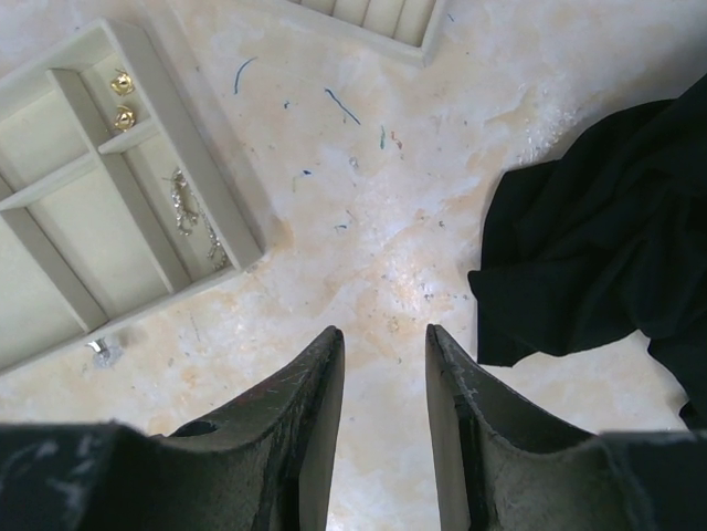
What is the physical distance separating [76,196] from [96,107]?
53 mm

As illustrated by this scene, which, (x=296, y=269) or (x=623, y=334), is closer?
(x=623, y=334)

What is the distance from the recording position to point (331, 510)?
1.041 ft

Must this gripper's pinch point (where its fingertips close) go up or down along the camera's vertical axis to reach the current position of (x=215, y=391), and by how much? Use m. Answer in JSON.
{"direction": "down", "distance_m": 0.057}

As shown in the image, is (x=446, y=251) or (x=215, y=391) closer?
(x=446, y=251)

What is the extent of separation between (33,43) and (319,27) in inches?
6.10

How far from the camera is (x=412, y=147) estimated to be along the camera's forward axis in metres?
0.244

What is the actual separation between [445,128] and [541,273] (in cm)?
8.7

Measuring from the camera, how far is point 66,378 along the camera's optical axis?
326 mm

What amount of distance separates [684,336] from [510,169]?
11.3cm

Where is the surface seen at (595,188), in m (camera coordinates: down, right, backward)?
(-0.033, 0.103, -0.194)

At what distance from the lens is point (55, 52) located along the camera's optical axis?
23.7 centimetres

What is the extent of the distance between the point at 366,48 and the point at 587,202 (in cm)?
12.9

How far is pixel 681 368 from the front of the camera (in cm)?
21.3

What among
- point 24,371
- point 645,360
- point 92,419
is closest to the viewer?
point 645,360

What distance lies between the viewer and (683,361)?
0.210m

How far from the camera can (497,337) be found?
0.820 ft

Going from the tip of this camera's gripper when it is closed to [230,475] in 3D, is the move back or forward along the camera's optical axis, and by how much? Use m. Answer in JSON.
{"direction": "back", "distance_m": 0.103}

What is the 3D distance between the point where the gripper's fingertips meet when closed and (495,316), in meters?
0.105

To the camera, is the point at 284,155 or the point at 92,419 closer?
the point at 284,155

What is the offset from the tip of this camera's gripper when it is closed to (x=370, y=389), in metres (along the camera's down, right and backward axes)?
(0.053, 0.001, -0.139)

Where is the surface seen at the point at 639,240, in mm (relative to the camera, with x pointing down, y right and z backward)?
(-10, 117, -184)

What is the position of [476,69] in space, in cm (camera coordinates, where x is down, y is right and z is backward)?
(-9.5, 6.0, -22.8)

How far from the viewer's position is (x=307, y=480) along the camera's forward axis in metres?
0.083

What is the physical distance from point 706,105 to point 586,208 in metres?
0.057

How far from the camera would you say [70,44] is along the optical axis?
0.771 ft

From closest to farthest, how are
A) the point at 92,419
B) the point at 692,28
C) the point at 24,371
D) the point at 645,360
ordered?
the point at 692,28, the point at 645,360, the point at 24,371, the point at 92,419
